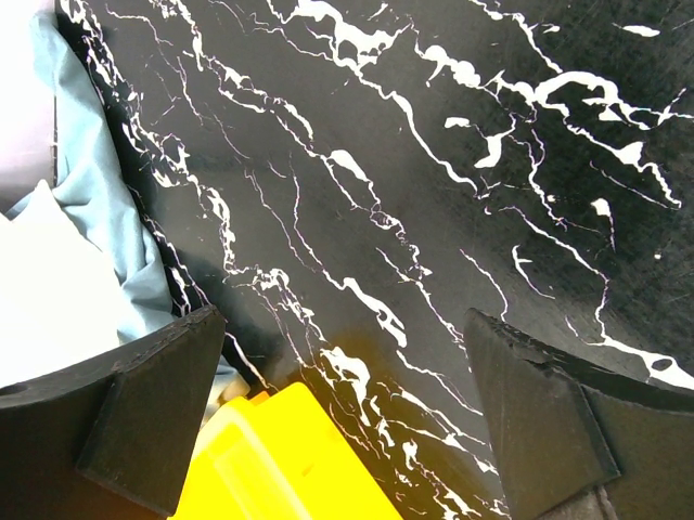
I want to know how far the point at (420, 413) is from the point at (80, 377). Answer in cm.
20.0
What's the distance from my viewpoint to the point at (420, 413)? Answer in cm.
24.7
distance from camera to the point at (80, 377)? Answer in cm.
8.3
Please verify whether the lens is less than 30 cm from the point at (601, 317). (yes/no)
yes
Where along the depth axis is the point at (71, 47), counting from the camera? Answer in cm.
37.8
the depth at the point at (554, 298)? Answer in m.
0.180
